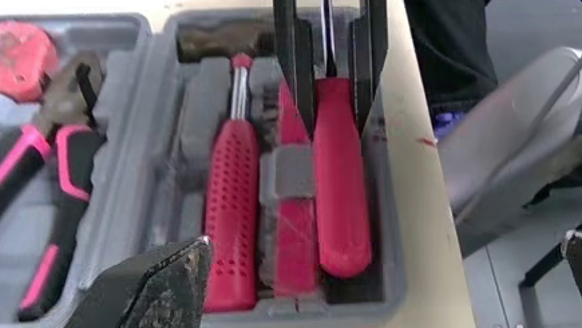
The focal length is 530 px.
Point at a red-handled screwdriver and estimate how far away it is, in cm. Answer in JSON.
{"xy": [234, 169], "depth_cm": 22.8}
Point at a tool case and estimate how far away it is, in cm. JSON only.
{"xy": [162, 106], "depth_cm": 25.2}
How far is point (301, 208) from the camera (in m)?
0.217
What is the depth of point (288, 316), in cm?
19.9
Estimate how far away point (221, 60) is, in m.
0.272
